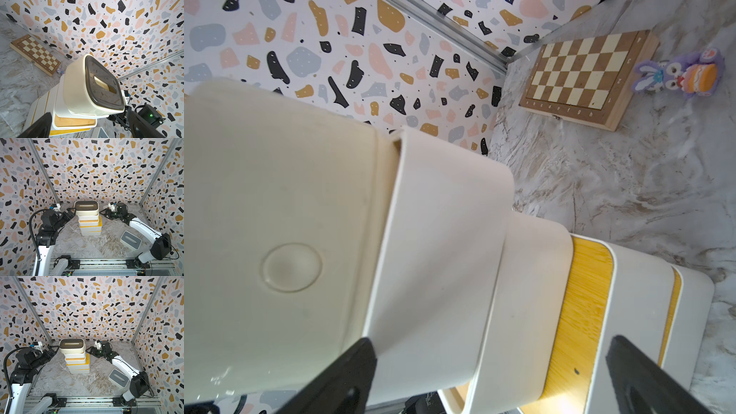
[INFO] fingertips → the purple toy at pixel [681, 77]: 334mm
